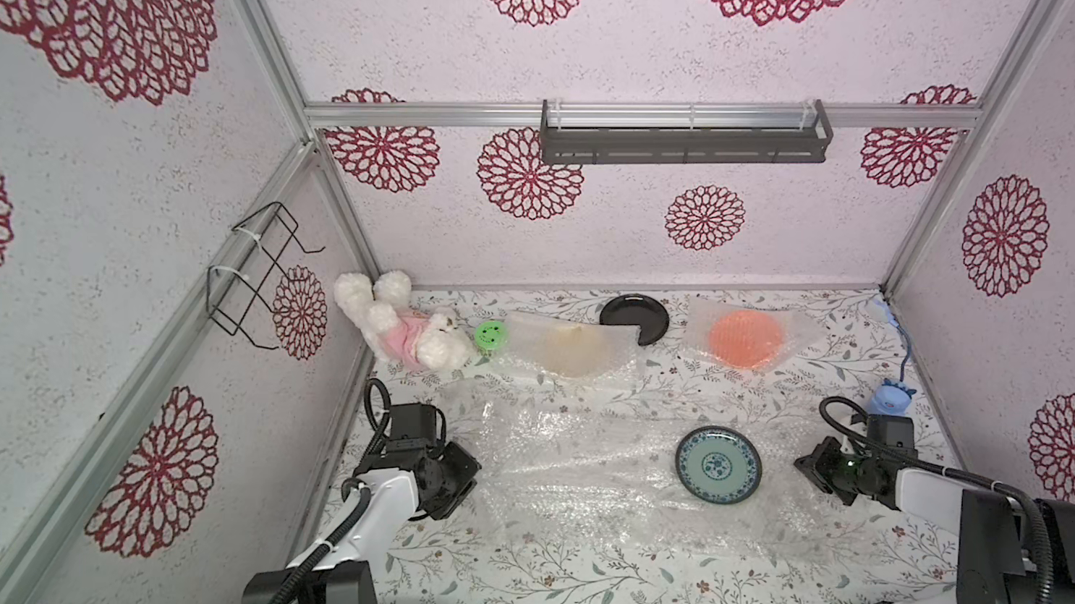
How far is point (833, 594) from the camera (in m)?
0.821
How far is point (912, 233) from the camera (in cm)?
114.9
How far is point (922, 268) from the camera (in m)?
1.184
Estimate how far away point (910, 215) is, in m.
1.138
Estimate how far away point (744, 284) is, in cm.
127.8
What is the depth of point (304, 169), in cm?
90.9
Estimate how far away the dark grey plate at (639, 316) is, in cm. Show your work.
Edges: (610, 302), (668, 331)
Actual size ≈ 14.1 cm
Size in pixels = √((668 - 610)² + (331 - 302)²) = 65 px
Focal length ≈ 540 px
Distance = focal length × actual size / size in pixels = 540 × 14.1 / 65 = 117.1 cm
